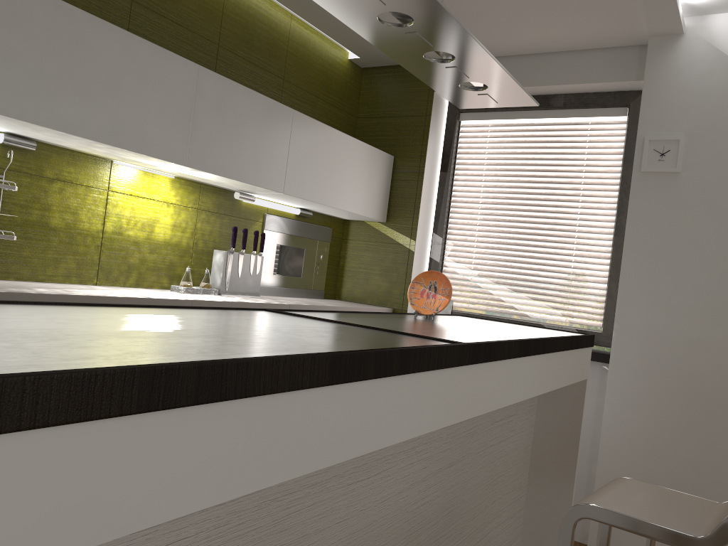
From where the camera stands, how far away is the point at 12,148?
236 centimetres

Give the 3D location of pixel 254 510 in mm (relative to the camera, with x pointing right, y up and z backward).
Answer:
(-214, -467, -1238)

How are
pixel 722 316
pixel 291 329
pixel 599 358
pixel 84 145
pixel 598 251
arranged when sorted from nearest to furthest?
pixel 291 329 → pixel 84 145 → pixel 722 316 → pixel 599 358 → pixel 598 251

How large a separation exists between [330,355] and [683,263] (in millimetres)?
2624

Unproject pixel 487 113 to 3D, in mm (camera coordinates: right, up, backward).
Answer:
(779, 1008, -3981)

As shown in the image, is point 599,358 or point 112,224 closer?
point 112,224

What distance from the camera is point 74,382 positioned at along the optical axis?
0.64 metres

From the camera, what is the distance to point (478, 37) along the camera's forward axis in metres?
3.51

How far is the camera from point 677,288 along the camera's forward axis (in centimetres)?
309

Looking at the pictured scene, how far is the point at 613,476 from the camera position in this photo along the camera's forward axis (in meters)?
3.19

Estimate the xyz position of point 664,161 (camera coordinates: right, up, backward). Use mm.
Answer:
(1500, 559, -3149)

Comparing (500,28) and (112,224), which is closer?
(112,224)

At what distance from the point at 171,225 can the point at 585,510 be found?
2.21 m

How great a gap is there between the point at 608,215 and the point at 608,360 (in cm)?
84

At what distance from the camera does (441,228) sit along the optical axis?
407 centimetres

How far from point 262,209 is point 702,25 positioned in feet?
8.04

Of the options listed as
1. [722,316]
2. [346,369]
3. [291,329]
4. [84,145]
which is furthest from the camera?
[722,316]

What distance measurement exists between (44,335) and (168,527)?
1.30 feet

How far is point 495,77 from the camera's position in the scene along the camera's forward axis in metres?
2.13

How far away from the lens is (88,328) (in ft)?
3.30

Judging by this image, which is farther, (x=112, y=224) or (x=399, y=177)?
(x=399, y=177)

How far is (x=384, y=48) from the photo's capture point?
198 cm

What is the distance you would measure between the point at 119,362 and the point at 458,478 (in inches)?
64.2
